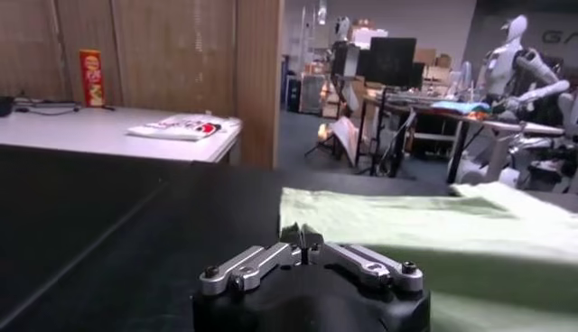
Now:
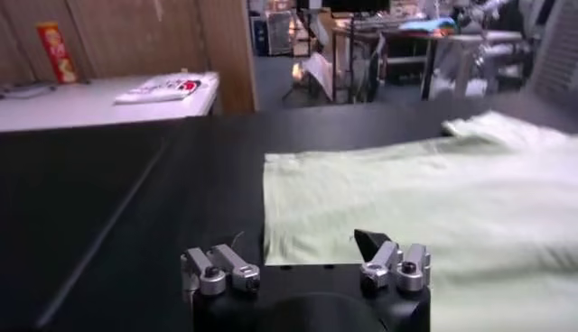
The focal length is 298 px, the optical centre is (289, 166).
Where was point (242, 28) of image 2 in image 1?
[273, 82]
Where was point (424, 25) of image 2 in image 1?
[458, 107]
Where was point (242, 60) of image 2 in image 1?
[268, 112]
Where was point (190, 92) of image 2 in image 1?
[206, 135]
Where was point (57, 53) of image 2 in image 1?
[91, 78]
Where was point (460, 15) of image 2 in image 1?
[494, 103]
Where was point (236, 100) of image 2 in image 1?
[255, 150]
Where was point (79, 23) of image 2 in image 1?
[121, 54]
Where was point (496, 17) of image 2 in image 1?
[530, 110]
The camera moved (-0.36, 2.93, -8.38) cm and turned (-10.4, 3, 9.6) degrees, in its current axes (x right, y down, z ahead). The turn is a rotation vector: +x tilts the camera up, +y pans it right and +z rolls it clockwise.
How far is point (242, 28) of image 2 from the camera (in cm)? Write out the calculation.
Match in image 1: (273, 82)
Lens distortion: small
Without the rotation = (273, 82) rotated by (10.4, -3, -9.6) degrees = (236, 25)
Parallax in x = 236 - 242 = -6 px, too small to triangulate
Depth ~ 99.0 cm
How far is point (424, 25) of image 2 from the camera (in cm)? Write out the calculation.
Match in image 1: (458, 107)
Lens distortion: small
Without the rotation = (458, 107) rotated by (10.4, -3, -9.6) degrees = (431, 23)
Parallax in x = 431 - 424 = 7 px, too small to triangulate
Depth ~ 183.0 cm
